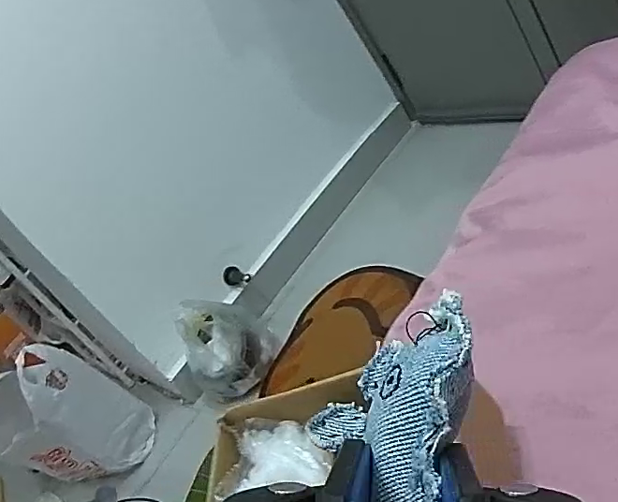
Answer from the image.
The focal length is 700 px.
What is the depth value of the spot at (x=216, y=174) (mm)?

1483 millimeters or so.

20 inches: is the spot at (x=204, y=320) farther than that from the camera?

Yes

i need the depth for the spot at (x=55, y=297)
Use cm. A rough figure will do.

153 centimeters, roughly.

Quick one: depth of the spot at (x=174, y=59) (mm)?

Roughly 1391 millimeters from the viewpoint.

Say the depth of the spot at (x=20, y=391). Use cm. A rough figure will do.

About 131 centimeters from the camera.

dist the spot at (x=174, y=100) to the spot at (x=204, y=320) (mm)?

The distance is about 457 millimeters.

